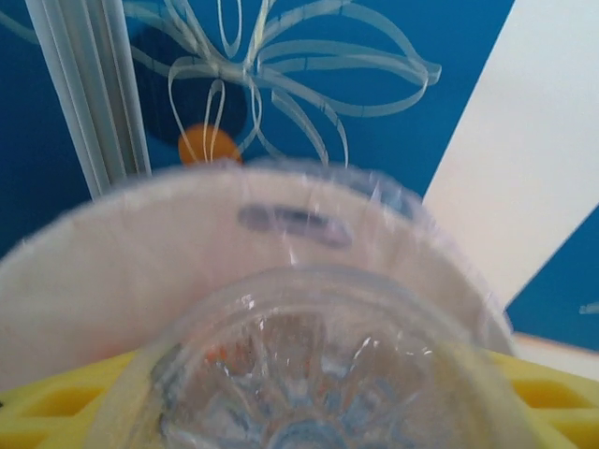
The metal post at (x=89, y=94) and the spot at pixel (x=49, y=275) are 15.0 centimeters apart.
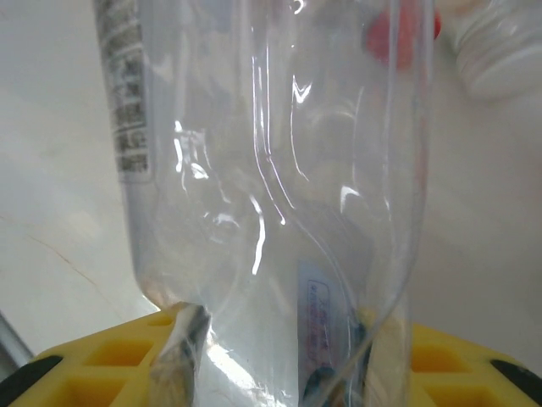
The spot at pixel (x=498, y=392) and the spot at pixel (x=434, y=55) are 17.5 centimeters apart.
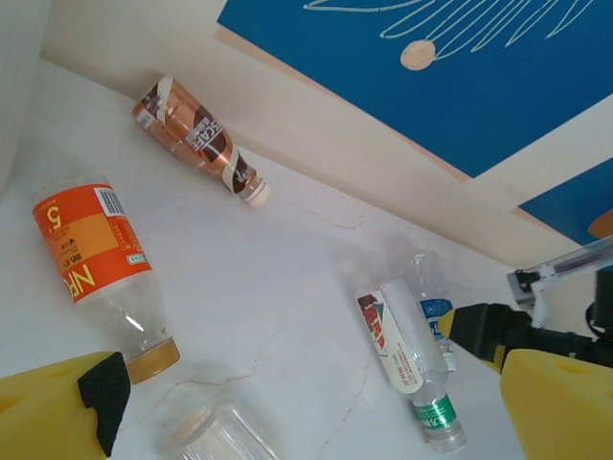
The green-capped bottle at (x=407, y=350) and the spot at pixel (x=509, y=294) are 43.7 centimeters apart.
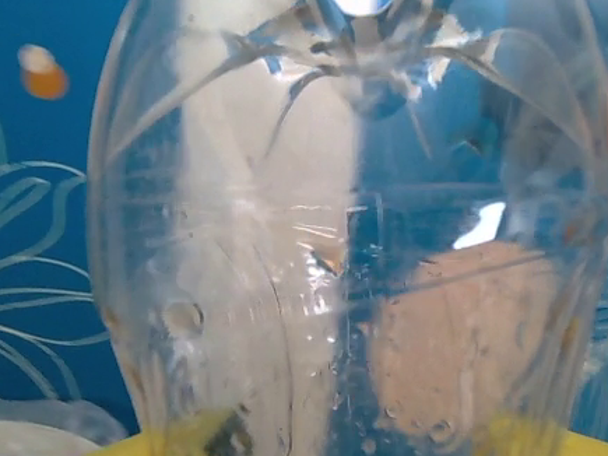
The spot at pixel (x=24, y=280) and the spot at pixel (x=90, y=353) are 7.1 centimeters apart.
